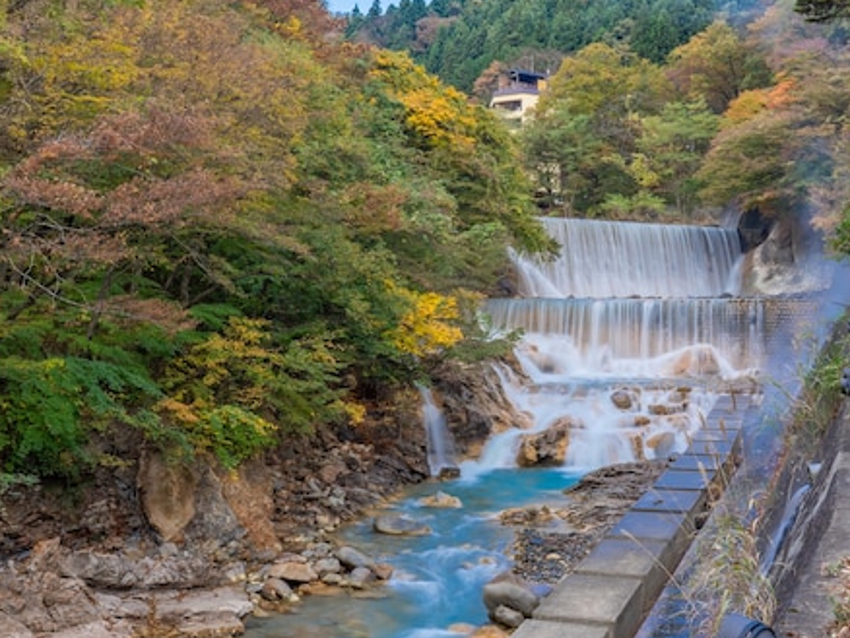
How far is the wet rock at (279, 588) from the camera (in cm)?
903.9
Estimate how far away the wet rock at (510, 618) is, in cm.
867.2
